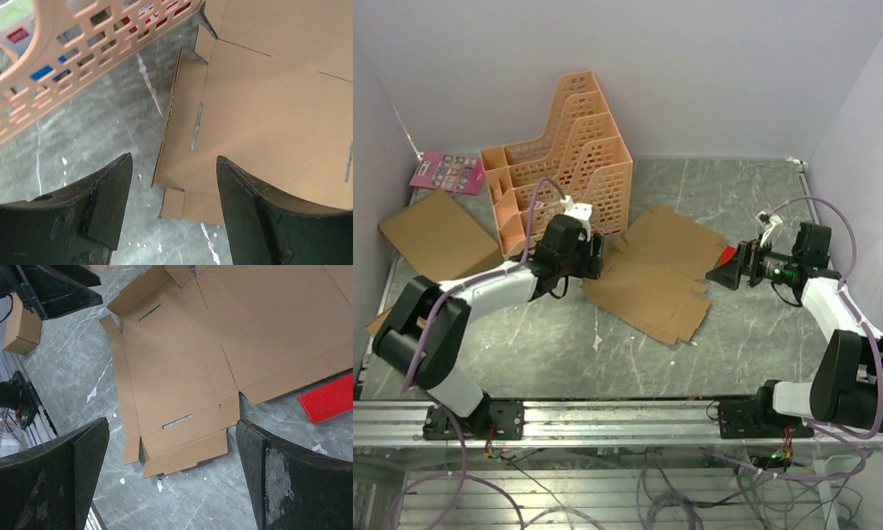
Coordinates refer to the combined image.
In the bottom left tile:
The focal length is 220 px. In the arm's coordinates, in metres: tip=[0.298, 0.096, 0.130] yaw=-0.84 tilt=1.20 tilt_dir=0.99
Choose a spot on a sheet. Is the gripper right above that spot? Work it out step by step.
Sheet: pixel (182, 375)
Going straight down, the gripper lands at: (236, 431)
Offset right in the picture ≈ -0.074 m
Offset up in the picture ≈ 0.081 m
Picture right, in the arm's axes = (cos(yaw), sin(yaw)) = (cos(-0.84), sin(-0.84)) = (0.667, -0.745)
Picture up, in the arm's axes = (-sin(yaw), cos(yaw)) = (0.745, 0.667)
Move = offset right × picture right + offset up × picture up = -0.074 × (0.667, -0.745) + 0.081 × (0.745, 0.667) = (0.011, 0.109) m
New position = tip + move = (0.298, 0.096) + (0.011, 0.109) = (0.309, 0.205) m
Length of the move = √(0.011² + 0.109²) = 0.110 m
Lined up (within 0.02 m)? 0.110 ≥ 0.02, so no
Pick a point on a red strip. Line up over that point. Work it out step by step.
Red strip: pixel (331, 397)
Going straight down, the gripper lands at: (236, 431)
Offset right in the picture ≈ 0.094 m
Offset up in the picture ≈ 0.027 m
Picture right, in the arm's axes = (cos(yaw), sin(yaw)) = (cos(-0.84), sin(-0.84)) = (0.667, -0.745)
Picture up, in the arm's axes = (-sin(yaw), cos(yaw)) = (0.745, 0.667)
Move = offset right × picture right + offset up × picture up = 0.094 × (0.667, -0.745) + 0.027 × (0.745, 0.667) = (0.083, -0.052) m
New position = tip + move = (0.298, 0.096) + (0.083, -0.052) = (0.381, 0.044) m
Length of the move = √(0.083² + (-0.052)²) = 0.098 m
Lined up already (within 0.02 m)? 0.098 ≥ 0.02, so no
